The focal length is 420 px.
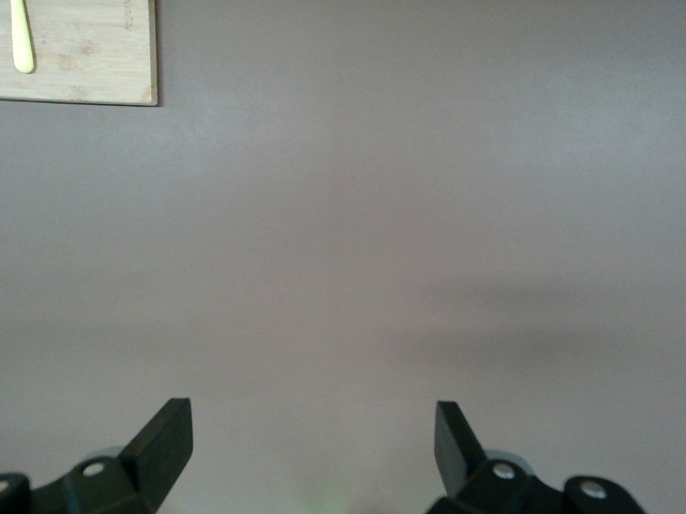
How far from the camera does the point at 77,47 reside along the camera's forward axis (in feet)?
1.735

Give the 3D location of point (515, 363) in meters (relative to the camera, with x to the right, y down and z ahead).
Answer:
(0.250, 0.155, 0.609)

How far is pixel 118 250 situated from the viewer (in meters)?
0.587

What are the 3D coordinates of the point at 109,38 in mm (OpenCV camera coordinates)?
(-302, -283, 526)

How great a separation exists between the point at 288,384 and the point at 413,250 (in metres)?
0.273

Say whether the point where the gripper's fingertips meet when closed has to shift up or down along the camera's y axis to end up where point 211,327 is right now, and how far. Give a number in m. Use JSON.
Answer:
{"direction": "down", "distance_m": 0.041}

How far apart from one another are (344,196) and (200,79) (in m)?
0.243

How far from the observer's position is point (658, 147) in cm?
54.8

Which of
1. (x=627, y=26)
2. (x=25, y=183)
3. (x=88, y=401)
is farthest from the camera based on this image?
(x=88, y=401)

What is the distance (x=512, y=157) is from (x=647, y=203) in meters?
0.199

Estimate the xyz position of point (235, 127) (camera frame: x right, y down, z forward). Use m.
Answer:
(-0.148, -0.175, 0.553)

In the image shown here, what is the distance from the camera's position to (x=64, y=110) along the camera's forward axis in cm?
55.2

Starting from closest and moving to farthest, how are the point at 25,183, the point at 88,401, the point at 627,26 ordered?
the point at 627,26 → the point at 25,183 → the point at 88,401

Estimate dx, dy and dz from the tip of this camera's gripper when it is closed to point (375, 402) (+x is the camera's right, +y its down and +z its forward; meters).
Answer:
(0.056, 0.157, 0.461)

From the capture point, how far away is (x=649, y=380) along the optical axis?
0.610 metres

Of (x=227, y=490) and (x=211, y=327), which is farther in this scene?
(x=227, y=490)

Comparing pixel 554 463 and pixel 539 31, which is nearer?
pixel 539 31

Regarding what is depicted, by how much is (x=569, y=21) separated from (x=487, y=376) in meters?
0.491

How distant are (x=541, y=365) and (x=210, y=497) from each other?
1.828ft

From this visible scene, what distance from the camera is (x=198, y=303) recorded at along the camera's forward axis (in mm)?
600

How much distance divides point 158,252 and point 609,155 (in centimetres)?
63.4

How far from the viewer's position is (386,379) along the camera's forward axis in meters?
0.617

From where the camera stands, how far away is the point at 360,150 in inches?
21.89

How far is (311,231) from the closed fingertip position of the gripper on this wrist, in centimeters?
42.7

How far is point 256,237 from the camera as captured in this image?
0.581 m

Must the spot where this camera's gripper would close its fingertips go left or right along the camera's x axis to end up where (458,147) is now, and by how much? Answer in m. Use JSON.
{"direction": "right", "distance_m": 0.161}
